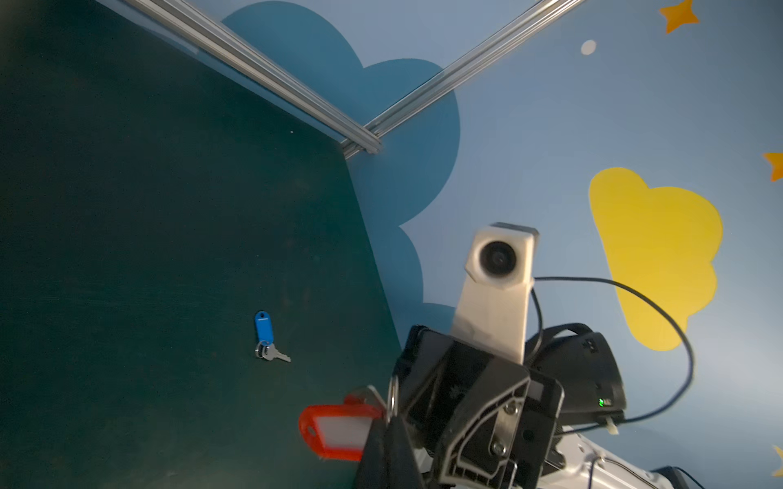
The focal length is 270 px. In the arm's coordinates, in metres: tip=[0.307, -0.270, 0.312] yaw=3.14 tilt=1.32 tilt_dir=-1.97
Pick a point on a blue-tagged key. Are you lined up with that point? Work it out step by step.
Blue-tagged key: pixel (267, 352)
Where the gripper would land if lowered vertically: (81, 468)
Offset right in the picture ≈ 0.138 m
Offset up in the picture ≈ 0.133 m
Picture right, in the arm's axes = (cos(yaw), sin(yaw)) = (cos(3.14), sin(3.14)) = (-1.000, 0.002)
Picture up, in the arm's axes = (-sin(yaw), cos(yaw)) = (-0.002, -1.000)
Move = offset right × picture right + offset up × picture up = 0.138 × (-1.000, 0.002) + 0.133 × (-0.002, -1.000) = (-0.138, -0.133) m
Goal = tip + move = (0.307, -0.270) + (-0.138, -0.133) = (0.169, -0.403) m
Length of the move = √((-0.138)² + (-0.133)²) = 0.192 m
Lined up (within 0.02 m)? 0.192 ≥ 0.02, so no
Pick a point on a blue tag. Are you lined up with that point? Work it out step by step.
Blue tag: pixel (262, 318)
Where the gripper would land if lowered vertically: (81, 468)
Offset right in the picture ≈ 0.115 m
Offset up in the picture ≈ 0.172 m
Picture right, in the arm's axes = (cos(yaw), sin(yaw)) = (cos(3.14), sin(3.14)) = (-1.000, 0.002)
Picture up, in the arm's axes = (-sin(yaw), cos(yaw)) = (-0.002, -1.000)
Move = offset right × picture right + offset up × picture up = 0.115 × (-1.000, 0.002) + 0.172 × (-0.002, -1.000) = (-0.115, -0.172) m
Goal = tip + move = (0.307, -0.270) + (-0.115, -0.172) = (0.192, -0.442) m
Length of the move = √((-0.115)² + (-0.172)²) = 0.207 m
Lined up (within 0.02 m)? 0.207 ≥ 0.02, so no
